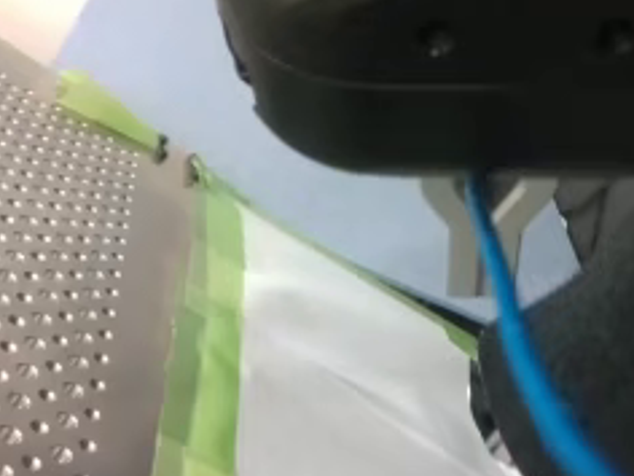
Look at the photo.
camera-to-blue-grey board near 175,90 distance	32.4 inches
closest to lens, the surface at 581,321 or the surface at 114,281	the surface at 114,281
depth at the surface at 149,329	17.3 inches
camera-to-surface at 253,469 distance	15.7 inches
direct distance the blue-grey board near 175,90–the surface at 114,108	7.4 inches
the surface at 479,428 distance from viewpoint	26.1 inches
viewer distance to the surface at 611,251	29.2 inches
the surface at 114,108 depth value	25.3 inches
